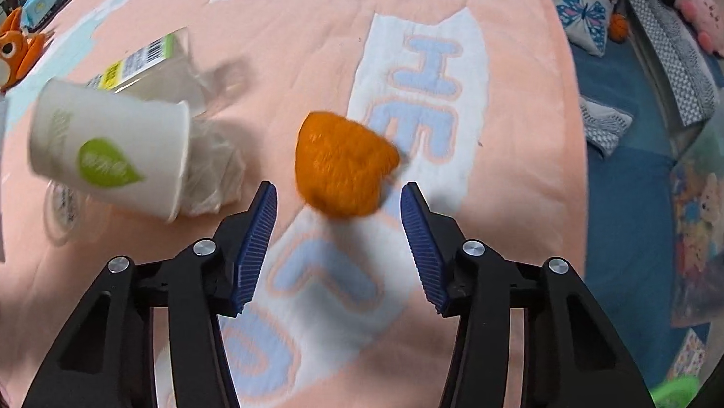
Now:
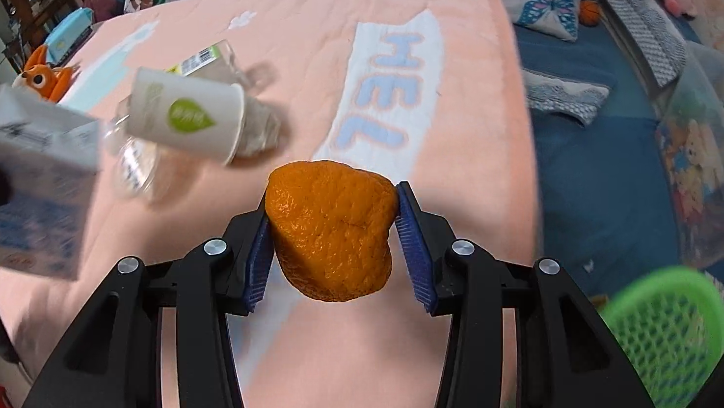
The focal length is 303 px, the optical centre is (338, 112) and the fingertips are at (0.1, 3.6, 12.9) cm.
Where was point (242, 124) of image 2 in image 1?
[184, 176]
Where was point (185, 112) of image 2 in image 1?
[100, 160]
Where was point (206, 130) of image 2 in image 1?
[131, 187]
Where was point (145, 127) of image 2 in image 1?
[53, 170]
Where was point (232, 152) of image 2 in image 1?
[173, 214]
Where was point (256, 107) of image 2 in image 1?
[210, 144]
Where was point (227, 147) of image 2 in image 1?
[164, 208]
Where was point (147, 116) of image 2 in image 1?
[52, 157]
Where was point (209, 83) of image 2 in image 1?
[144, 104]
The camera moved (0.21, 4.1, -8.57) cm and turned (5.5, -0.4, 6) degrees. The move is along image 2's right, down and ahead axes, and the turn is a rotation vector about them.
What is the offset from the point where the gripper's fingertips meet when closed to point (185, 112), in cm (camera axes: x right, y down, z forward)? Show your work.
Match in image 1: (100, 160)
Lens distortion: too large to triangulate
Depth ≈ 19.0 cm
Right of the camera ≈ -10.5 cm
Down from the camera ≈ 0.0 cm
From the fingertips = (right, down, depth) - fingertips = (-10.5, 0.0, 19.0) - (0.1, 3.6, 12.9) = (-10.6, -3.6, 6.1) cm
Between the fingers? no
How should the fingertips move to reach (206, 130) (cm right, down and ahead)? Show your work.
Match in image 1: (131, 187)
Lens distortion: too large to triangulate
Depth ≈ 19.5 cm
Right of the camera ≈ -9.1 cm
Down from the camera ≈ 1.3 cm
From the fingertips = (right, down, depth) - fingertips = (-9.1, 1.3, 19.5) - (0.1, 3.6, 12.9) = (-9.2, -2.3, 6.6) cm
Between the fingers? no
